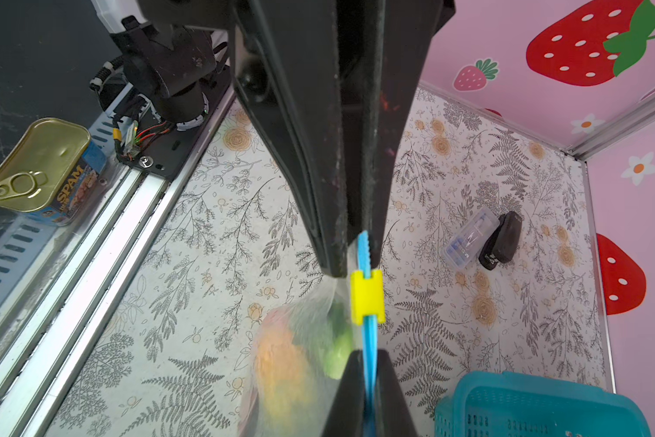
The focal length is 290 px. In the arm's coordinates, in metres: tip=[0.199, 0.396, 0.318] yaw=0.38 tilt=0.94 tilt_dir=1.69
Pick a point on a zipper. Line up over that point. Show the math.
Zipper: pixel (369, 336)
Where the gripper would land: (281, 352)
Offset right in the picture ≈ -0.005 m, after correcting for the viewing angle (in raw pixels, the point is right of the landing spot)
Offset up in the picture ≈ 0.009 m
Picture right, in the arm's axes = (cos(yaw), sin(yaw)) = (cos(0.38), sin(0.38)) = (0.929, 0.371)
Picture up, in the arm's axes = (-sin(yaw), cos(yaw)) = (-0.371, 0.929)
Move = offset right · picture right + offset up · picture up = -0.005 · (0.929, 0.371) + 0.009 · (-0.371, 0.929) = (-0.008, 0.007) m
Goal = tip + move = (0.199, 0.396) + (-0.008, 0.007) = (0.191, 0.403) m
Distance to move = √((-0.008)² + 0.007²) = 0.011 m
Already lined up (within 0.02 m)? 0.011 < 0.02, so yes
